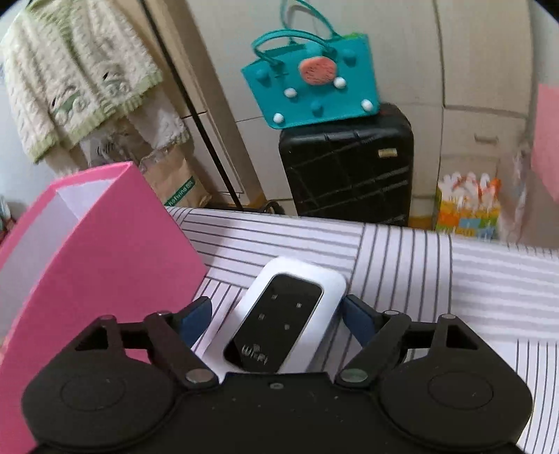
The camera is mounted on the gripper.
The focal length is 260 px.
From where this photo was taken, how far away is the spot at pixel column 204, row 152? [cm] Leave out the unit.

116.1

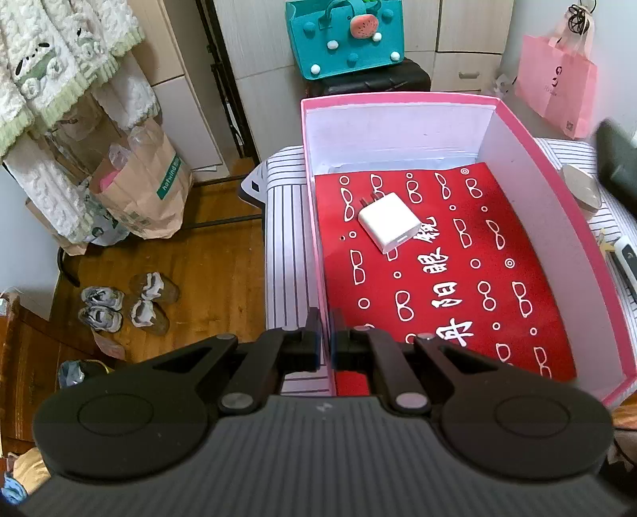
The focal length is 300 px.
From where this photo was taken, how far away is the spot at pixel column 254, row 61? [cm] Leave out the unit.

77.9

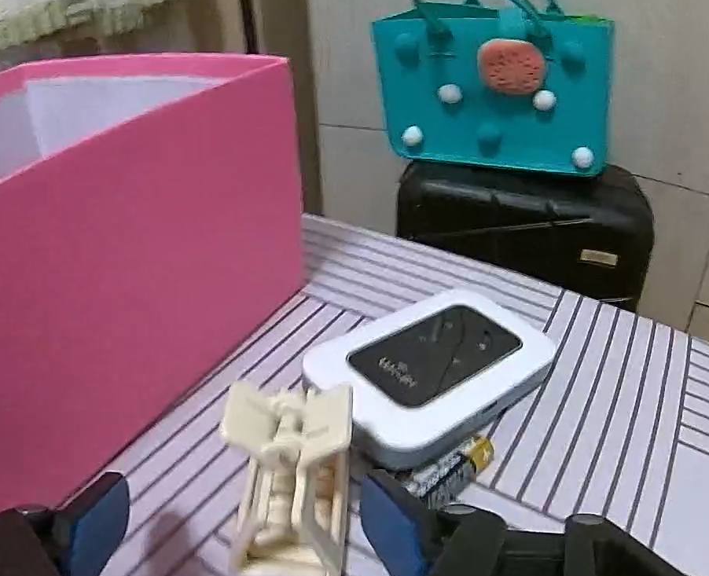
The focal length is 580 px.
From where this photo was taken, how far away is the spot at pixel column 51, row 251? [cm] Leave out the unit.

15.1

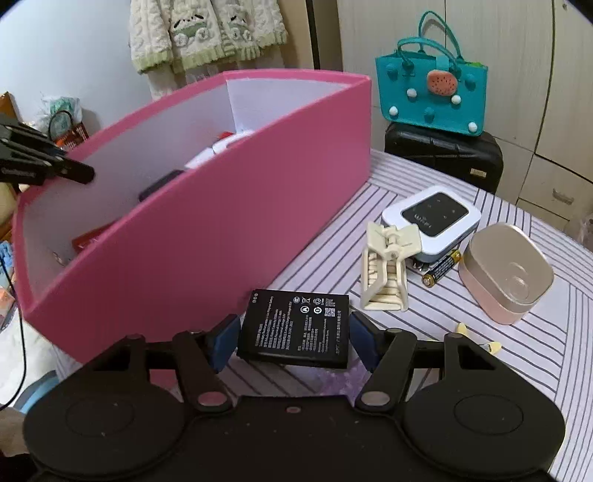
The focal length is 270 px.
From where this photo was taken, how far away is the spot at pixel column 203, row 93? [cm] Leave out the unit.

29.2

